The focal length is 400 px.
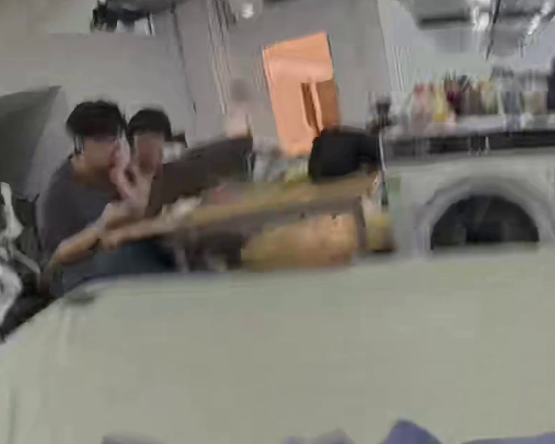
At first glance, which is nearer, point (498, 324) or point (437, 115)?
point (498, 324)

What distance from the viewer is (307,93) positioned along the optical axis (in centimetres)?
621.7

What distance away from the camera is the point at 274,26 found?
603.2cm

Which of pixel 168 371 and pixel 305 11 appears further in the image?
pixel 305 11

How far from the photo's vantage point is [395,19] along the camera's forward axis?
6.064 meters

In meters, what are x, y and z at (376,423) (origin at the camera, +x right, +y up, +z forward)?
(0.108, -0.228, 0.408)

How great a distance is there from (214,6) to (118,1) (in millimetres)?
1515

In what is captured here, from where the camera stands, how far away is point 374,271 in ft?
2.920

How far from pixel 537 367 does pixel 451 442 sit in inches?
6.85

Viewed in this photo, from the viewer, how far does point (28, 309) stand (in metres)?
2.592

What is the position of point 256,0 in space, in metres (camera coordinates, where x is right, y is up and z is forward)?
(-0.482, 3.565, 6.008)

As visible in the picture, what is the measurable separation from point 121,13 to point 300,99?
3.061 m

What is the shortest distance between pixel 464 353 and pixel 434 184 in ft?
2.410

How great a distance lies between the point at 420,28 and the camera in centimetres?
680.2

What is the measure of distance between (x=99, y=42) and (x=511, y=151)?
5.661 meters

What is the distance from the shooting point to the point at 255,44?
20.367 feet

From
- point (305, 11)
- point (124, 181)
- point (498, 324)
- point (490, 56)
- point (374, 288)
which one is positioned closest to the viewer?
point (498, 324)

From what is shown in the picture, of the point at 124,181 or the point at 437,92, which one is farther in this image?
the point at 124,181

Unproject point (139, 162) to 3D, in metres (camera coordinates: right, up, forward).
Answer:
(-0.582, 0.266, 1.670)

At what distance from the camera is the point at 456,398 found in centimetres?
40.8

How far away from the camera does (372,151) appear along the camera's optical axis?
3.900 ft

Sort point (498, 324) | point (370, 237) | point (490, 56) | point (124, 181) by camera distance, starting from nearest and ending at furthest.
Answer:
point (498, 324) → point (370, 237) → point (124, 181) → point (490, 56)

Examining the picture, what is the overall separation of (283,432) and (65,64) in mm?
5563
